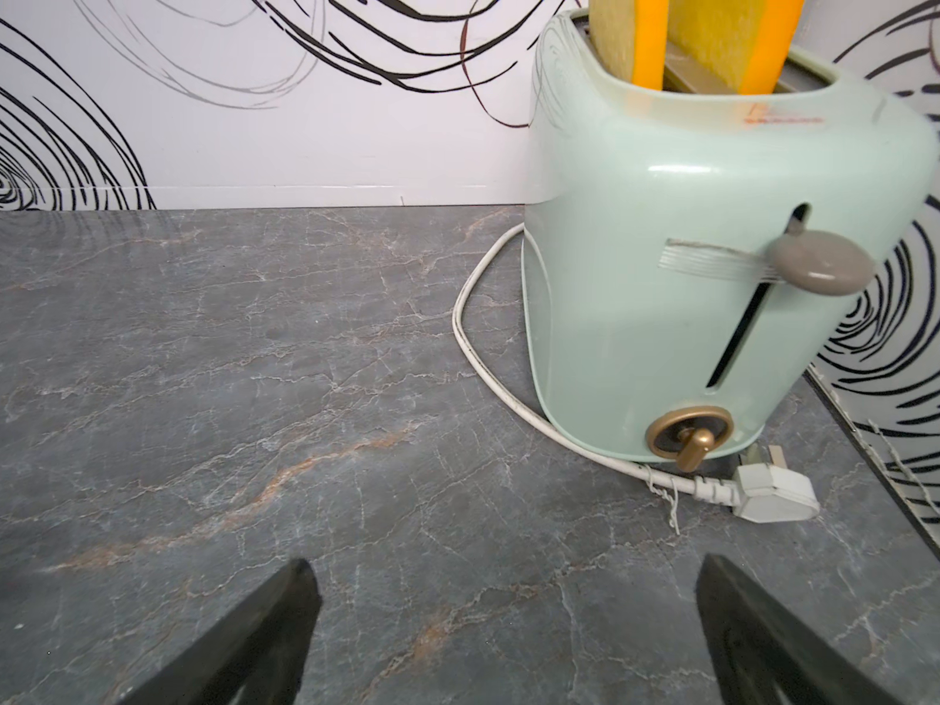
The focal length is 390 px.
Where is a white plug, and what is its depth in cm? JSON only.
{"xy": [776, 489], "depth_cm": 18.8}
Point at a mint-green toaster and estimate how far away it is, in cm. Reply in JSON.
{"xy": [690, 245], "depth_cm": 12.5}
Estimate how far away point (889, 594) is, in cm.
18.8
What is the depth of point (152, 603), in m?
0.177
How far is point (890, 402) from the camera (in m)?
0.280
